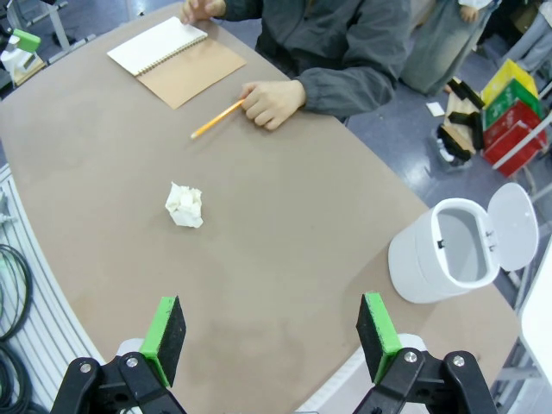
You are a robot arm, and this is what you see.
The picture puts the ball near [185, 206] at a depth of 45 cm.
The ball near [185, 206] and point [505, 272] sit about 192 cm from each other.
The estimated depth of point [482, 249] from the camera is 41 cm.
